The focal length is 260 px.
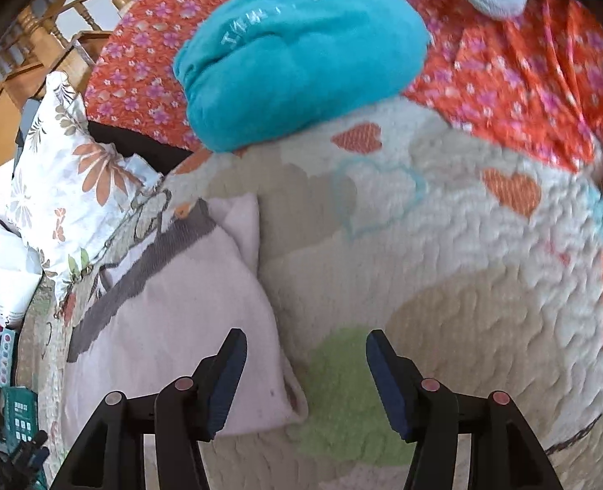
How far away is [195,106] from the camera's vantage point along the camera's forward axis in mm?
286

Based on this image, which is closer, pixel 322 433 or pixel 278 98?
pixel 322 433

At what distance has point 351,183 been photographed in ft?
0.734

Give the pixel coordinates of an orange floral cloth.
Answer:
(517, 64)

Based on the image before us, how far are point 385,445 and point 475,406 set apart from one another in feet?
0.236

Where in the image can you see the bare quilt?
[455, 279]

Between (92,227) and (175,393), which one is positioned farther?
(92,227)

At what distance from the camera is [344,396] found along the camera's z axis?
126 mm

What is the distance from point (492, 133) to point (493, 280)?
15.4 cm

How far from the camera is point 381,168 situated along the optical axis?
219 mm

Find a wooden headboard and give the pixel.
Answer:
[40,43]

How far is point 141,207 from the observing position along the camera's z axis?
0.412 meters

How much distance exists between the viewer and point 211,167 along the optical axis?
0.350 meters

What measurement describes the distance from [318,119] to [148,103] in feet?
1.169

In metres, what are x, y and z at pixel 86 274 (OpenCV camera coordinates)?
(-0.475, 0.053, 0.415)

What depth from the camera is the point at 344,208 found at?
0.211 meters

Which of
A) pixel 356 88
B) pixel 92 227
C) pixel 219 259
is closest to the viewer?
pixel 219 259

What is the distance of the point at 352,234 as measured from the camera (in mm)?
193

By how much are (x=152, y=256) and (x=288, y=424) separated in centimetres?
24.4

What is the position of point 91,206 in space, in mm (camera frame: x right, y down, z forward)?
(-409, -85, 373)
